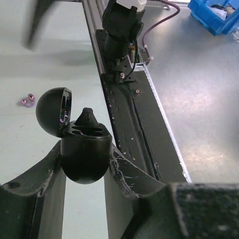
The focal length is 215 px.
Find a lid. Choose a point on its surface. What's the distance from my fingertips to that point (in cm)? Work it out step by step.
Where the fingertips would meet: pixel (86, 147), depth: about 14.9 cm
Lid: pixel (53, 112), depth: about 9.7 cm
Forward = object depth - fingertip depth = 9.7 - 14.9 = -5.2 cm
Right of the fingertips: about -1.5 cm
Down from the fingertips: about -2.2 cm
Distance = sqrt(forward^2 + right^2 + down^2) = sqrt((-5.2)^2 + (-1.5)^2 + (-2.2)^2) = 5.8 cm
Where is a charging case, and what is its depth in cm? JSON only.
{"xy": [85, 167], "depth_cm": 9.4}
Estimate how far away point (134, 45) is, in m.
0.568
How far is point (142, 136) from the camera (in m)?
0.451
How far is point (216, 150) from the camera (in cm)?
46.2
